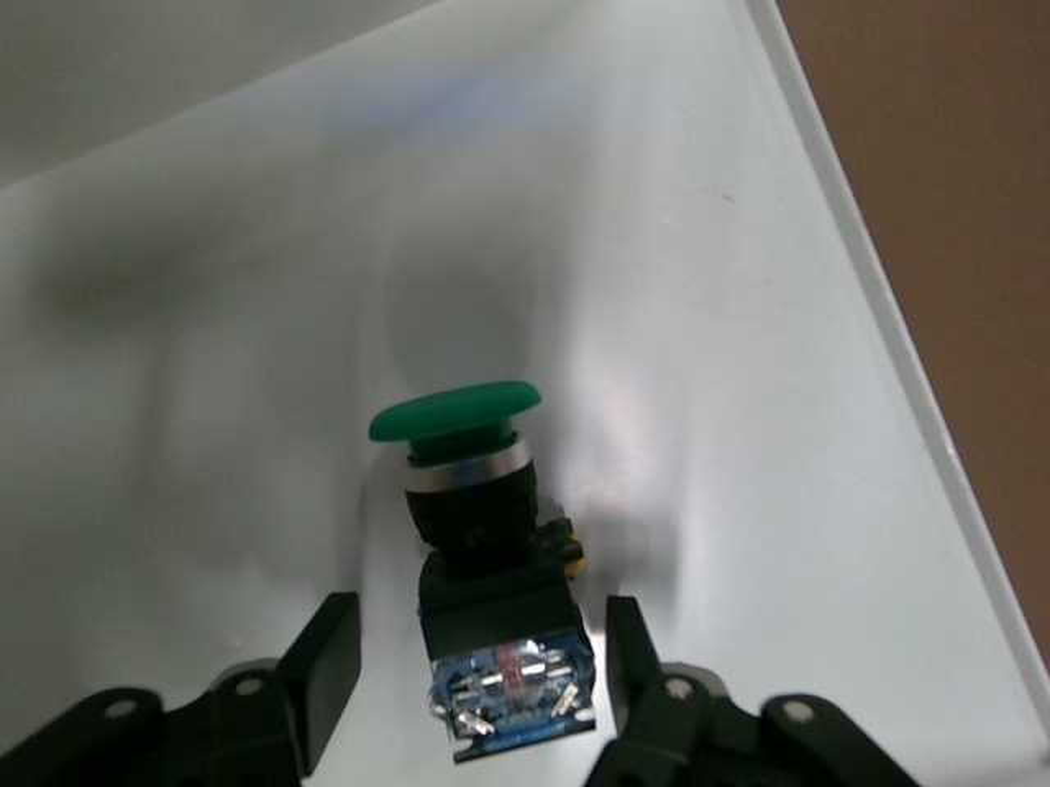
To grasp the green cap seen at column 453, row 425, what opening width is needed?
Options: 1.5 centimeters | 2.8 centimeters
1.5 centimeters
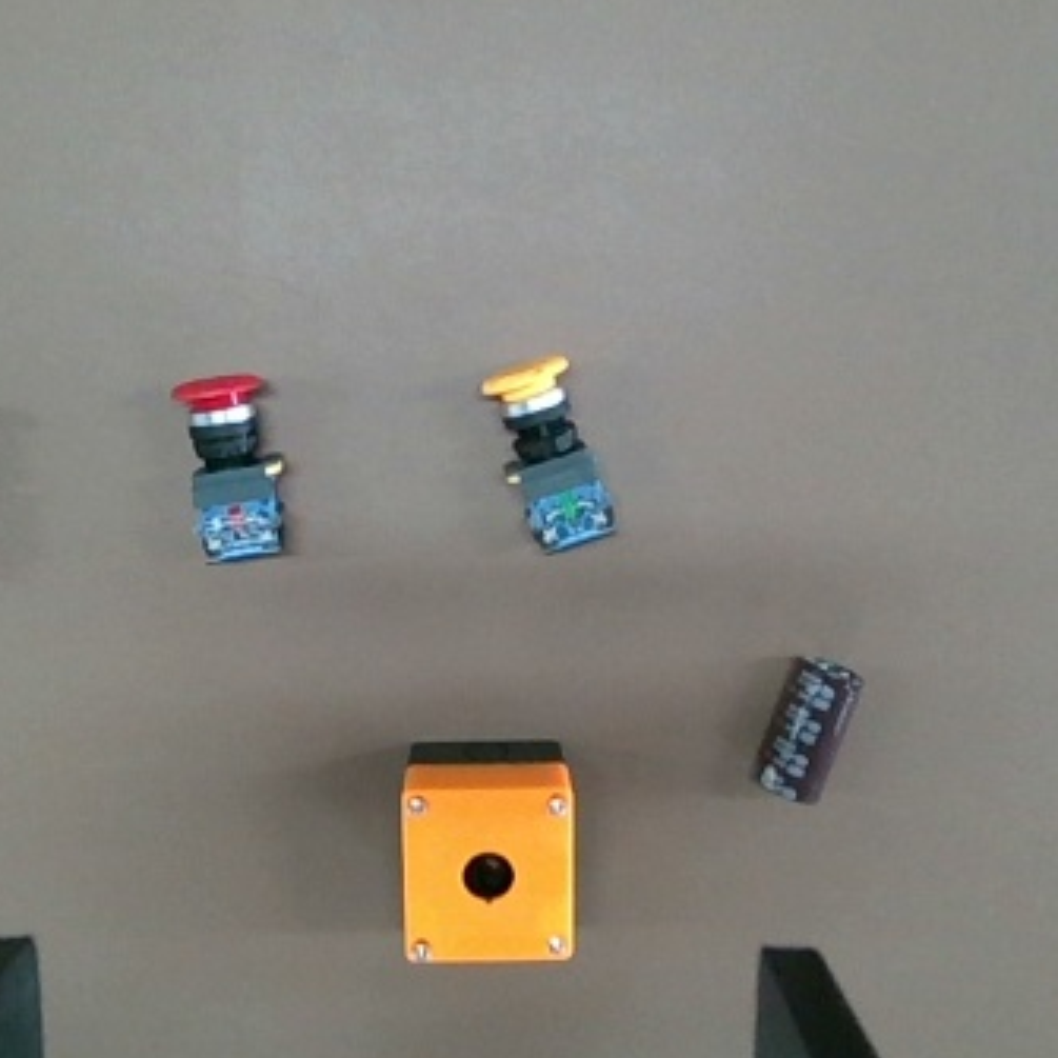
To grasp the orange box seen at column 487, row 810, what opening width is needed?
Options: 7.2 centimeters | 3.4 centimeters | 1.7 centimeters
7.2 centimeters
